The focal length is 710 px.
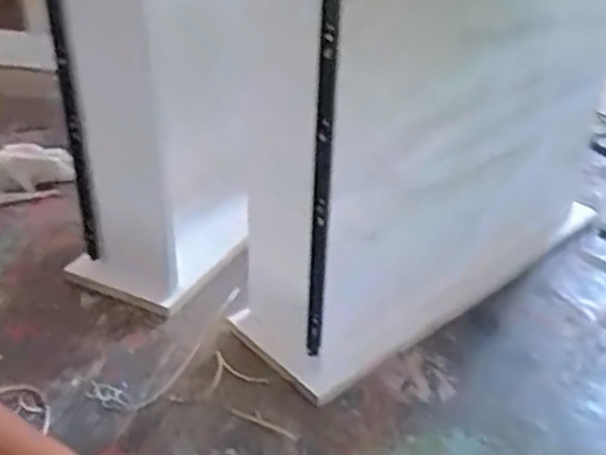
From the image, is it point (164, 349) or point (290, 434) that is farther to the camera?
point (164, 349)

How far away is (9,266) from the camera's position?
1.111 metres

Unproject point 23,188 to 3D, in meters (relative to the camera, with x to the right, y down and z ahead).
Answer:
(-0.495, -0.069, 1.289)

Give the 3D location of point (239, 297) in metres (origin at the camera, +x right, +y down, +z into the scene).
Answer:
(-0.090, 0.100, 1.022)

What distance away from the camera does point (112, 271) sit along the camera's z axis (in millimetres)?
1033

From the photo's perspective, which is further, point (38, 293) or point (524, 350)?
point (38, 293)

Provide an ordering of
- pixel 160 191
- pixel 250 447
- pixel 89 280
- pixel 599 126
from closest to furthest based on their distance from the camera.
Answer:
pixel 250 447
pixel 160 191
pixel 89 280
pixel 599 126

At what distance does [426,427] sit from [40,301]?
0.586 meters

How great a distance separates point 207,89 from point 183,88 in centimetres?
3.7

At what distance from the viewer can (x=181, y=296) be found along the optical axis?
998 mm

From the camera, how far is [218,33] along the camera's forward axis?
31.41 inches

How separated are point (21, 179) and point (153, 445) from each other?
0.654 meters

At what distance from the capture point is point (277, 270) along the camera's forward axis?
0.913 metres

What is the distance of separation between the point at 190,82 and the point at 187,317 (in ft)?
1.133

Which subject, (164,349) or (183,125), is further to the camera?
(164,349)

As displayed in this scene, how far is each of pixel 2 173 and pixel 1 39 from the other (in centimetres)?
64.1

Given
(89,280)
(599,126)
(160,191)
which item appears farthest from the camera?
(599,126)

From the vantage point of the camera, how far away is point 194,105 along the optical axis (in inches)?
33.61

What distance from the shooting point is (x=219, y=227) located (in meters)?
0.926

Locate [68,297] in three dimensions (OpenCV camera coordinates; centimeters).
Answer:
(-34.6, 10.3, 107.3)

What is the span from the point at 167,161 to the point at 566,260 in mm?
671

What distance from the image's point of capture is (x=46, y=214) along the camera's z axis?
1265mm

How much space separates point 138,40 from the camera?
85.0 centimetres
